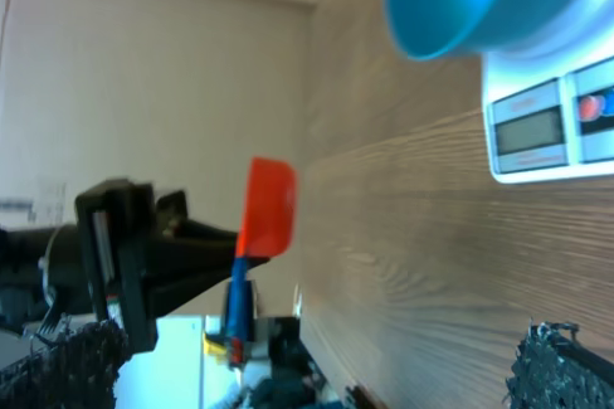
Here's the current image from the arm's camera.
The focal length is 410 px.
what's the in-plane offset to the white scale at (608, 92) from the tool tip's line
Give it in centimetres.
15.6 to the right, 3.0 up

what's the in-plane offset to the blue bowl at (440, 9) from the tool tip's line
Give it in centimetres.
8.7 to the right, 7.2 up

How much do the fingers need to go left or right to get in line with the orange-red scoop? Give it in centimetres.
3.4 to the left

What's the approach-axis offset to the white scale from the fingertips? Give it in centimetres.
15.6

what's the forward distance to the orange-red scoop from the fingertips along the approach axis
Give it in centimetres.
13.6

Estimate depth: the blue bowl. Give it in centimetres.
30.7

